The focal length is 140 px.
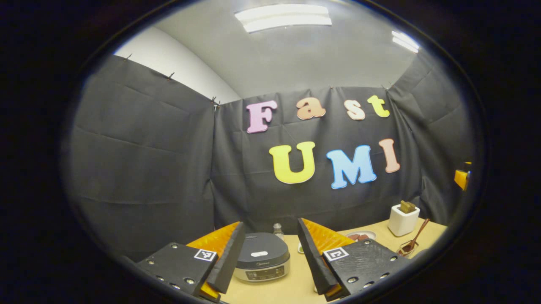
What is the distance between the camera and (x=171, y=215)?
0.64m

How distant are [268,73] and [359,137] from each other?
254.2cm

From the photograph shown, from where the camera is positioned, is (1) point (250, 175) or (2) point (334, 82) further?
(2) point (334, 82)

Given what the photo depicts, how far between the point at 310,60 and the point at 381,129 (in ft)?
6.99

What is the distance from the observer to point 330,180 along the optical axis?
0.90 metres

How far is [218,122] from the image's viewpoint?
4.263ft

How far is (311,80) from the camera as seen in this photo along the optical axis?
102.34 inches

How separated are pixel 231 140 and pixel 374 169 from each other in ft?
4.08

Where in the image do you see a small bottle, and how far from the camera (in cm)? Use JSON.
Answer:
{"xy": [277, 230], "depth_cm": 62.8}

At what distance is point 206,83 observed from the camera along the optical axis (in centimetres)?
195.7

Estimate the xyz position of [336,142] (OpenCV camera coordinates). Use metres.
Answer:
(0.510, -0.096, 0.960)

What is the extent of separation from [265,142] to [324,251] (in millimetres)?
1048

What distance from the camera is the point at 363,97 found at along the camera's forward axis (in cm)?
101.3

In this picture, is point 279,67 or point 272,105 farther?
point 279,67

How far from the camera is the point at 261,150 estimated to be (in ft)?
3.54

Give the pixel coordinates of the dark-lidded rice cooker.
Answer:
(261, 259)

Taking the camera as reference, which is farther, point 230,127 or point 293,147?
point 230,127

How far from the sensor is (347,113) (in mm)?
1006

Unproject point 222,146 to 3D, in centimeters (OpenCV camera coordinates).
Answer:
(-44.2, -6.9, 117.2)

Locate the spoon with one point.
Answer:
(416,237)
